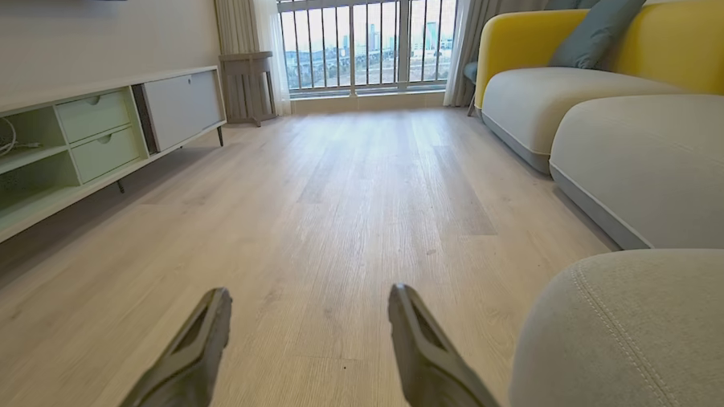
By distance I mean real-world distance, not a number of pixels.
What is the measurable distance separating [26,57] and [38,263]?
2.977 feet

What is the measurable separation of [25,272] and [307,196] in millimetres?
1104

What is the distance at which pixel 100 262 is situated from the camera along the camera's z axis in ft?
4.040

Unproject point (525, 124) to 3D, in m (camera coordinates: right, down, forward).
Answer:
(0.741, -0.355, 1.987)

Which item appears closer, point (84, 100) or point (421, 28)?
point (84, 100)

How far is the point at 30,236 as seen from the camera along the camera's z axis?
1437mm

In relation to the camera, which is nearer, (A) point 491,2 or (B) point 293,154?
(B) point 293,154

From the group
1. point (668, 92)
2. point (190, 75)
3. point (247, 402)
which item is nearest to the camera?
point (247, 402)

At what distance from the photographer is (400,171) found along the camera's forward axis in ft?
6.795

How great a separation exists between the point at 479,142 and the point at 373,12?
7.588 ft

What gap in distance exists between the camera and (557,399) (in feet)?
1.396

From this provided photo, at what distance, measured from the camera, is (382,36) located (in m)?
4.235

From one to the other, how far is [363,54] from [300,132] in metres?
1.526

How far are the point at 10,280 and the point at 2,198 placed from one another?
1.214 ft

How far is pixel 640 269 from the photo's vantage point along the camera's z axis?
45.6cm

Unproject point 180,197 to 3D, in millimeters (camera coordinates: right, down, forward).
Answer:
(-865, -30, 1818)

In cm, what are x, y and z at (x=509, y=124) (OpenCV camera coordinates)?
(76.0, -40.6, 224.0)

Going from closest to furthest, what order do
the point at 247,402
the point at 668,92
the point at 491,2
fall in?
the point at 247,402 < the point at 668,92 < the point at 491,2

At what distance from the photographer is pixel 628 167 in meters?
1.158

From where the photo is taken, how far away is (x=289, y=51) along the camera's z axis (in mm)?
4253

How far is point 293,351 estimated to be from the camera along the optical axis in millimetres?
843

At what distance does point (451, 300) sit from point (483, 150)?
4.984ft

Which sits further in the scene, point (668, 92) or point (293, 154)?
point (293, 154)
